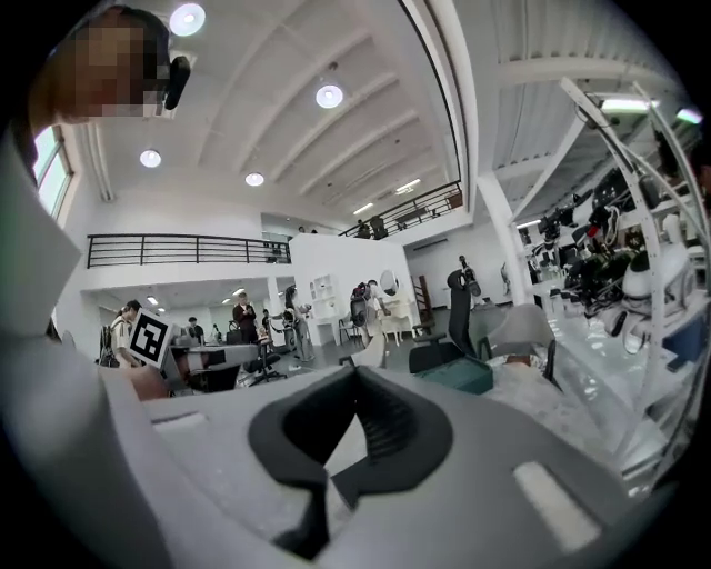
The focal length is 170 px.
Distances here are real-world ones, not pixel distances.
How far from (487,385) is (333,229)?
854.1 cm

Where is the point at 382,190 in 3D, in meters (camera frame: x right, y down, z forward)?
(1.390, -4.625, 7.597)

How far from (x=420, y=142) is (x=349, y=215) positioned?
511.9 centimetres

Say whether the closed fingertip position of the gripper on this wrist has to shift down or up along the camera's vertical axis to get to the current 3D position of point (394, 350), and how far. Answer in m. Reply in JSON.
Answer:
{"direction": "down", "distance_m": 1.194}

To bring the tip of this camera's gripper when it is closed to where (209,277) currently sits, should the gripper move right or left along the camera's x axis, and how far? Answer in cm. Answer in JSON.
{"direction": "left", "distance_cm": 411.2}

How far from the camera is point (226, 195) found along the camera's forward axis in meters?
4.611

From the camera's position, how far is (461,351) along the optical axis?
1.186 m

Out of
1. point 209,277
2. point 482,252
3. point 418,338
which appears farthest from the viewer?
point 482,252

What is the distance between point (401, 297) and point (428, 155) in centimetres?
612.5

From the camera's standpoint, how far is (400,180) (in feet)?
23.041

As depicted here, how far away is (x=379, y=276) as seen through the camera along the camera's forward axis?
12.971 ft

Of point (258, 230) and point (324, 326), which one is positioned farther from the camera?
point (258, 230)

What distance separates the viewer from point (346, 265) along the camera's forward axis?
173.24 inches

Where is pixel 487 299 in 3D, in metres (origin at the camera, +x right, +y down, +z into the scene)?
(4.194, 0.490, 4.484)

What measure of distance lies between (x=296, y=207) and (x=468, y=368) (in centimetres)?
782.6

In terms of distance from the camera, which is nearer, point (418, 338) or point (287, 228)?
point (418, 338)

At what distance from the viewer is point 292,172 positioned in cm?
568.0

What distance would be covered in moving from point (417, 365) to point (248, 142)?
22.215 ft

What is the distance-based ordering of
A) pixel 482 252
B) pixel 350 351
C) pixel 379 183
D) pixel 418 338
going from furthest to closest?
pixel 379 183 → pixel 482 252 → pixel 350 351 → pixel 418 338

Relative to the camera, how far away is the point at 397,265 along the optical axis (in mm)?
3727

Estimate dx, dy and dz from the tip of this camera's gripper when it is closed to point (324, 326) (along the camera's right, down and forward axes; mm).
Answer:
(-832, 1142, 4516)

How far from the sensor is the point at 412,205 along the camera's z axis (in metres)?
5.507

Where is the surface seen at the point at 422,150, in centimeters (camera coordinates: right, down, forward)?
(265.2, -520.2, 524.1)

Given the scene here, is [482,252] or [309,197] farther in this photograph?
[309,197]

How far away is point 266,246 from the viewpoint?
18.135 feet

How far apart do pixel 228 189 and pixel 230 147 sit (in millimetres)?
1526

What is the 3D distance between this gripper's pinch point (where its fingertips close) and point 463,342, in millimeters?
1444
